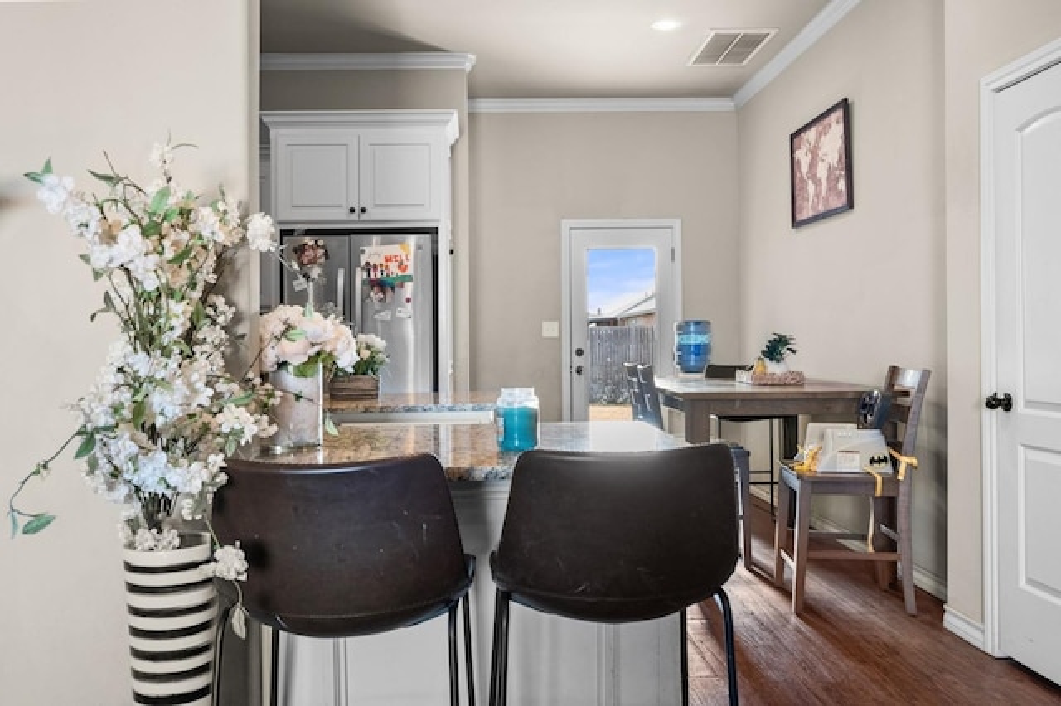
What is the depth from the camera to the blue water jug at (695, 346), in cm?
428.9
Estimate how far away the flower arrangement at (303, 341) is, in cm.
162.6
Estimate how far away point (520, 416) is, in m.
1.678
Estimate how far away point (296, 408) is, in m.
1.724
